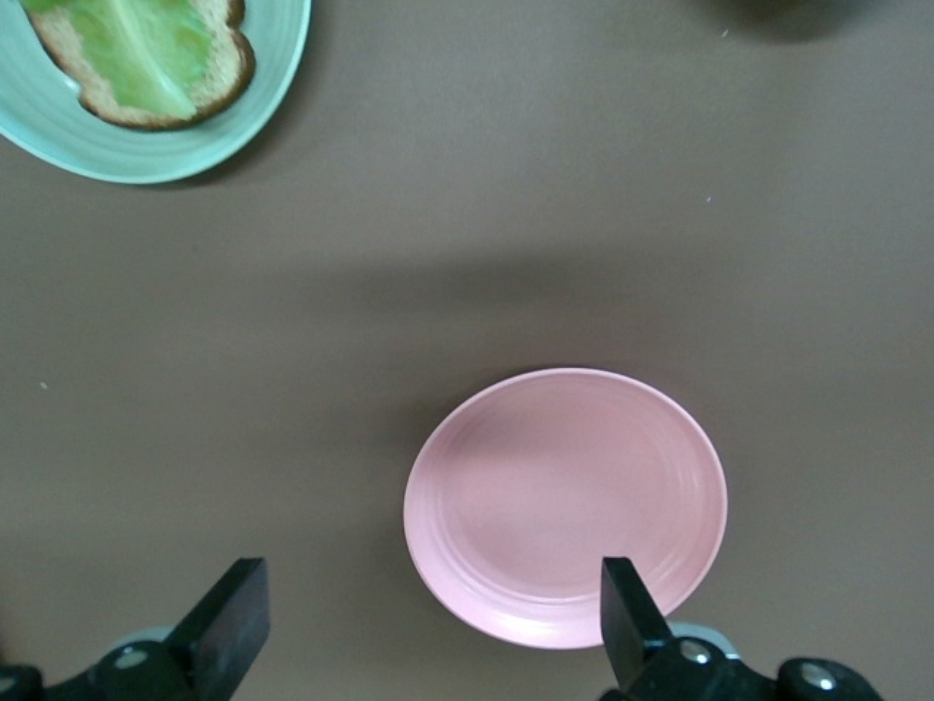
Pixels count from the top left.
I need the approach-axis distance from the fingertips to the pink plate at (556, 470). Roughly 7.7 inches.
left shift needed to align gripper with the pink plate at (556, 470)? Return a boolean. False
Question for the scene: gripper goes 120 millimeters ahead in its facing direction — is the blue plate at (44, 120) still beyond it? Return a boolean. True
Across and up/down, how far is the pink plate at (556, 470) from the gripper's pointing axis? Right 2.5 inches, then down 1.1 inches.
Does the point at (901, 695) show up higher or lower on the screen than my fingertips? Lower.
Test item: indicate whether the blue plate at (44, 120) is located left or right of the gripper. Left.
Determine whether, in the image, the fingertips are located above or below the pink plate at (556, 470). Below.
